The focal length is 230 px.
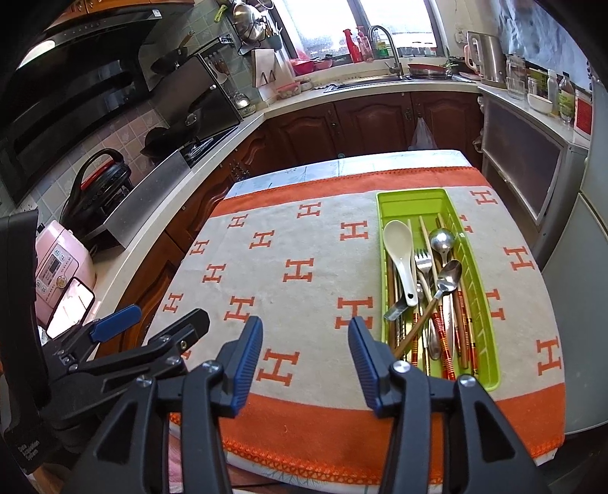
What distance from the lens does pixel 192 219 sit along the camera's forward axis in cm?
62.9

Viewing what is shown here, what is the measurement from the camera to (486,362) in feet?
0.522

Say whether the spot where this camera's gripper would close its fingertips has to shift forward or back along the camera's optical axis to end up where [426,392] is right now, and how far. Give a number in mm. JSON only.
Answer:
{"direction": "back", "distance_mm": 67}

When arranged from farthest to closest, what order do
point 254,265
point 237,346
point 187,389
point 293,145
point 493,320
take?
point 293,145 → point 254,265 → point 493,320 → point 237,346 → point 187,389

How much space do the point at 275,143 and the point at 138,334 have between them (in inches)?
42.27

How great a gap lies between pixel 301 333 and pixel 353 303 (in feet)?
0.252

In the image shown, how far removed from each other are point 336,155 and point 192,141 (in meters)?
0.710

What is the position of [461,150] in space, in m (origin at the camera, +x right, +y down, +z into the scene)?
(0.797, -0.570, 0.886)

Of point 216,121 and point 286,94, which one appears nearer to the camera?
point 216,121

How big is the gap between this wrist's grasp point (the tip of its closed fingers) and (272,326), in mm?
193

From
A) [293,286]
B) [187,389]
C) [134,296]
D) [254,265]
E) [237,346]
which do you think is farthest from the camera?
[134,296]

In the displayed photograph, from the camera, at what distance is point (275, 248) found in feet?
1.347

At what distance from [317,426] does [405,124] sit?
1.171 m

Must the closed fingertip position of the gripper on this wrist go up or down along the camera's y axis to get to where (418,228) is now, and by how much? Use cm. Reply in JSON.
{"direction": "up", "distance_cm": 8.9}

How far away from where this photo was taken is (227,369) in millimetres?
79

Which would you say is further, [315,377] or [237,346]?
[315,377]

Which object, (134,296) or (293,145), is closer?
(134,296)

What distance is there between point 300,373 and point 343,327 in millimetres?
77

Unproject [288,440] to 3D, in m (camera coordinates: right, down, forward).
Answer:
(-0.018, 0.195, 0.200)

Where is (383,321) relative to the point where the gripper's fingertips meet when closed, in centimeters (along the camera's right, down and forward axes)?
(7.7, 2.2, 8.6)

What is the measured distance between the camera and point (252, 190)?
61.0 centimetres

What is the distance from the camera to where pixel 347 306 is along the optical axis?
29.3 centimetres

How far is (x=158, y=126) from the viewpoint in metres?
0.938

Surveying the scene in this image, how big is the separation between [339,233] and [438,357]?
0.249 metres

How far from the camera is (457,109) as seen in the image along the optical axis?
0.740m

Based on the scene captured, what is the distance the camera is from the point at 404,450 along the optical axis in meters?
0.042

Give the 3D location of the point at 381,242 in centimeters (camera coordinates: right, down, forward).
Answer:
(9.6, -2.4, 28.1)
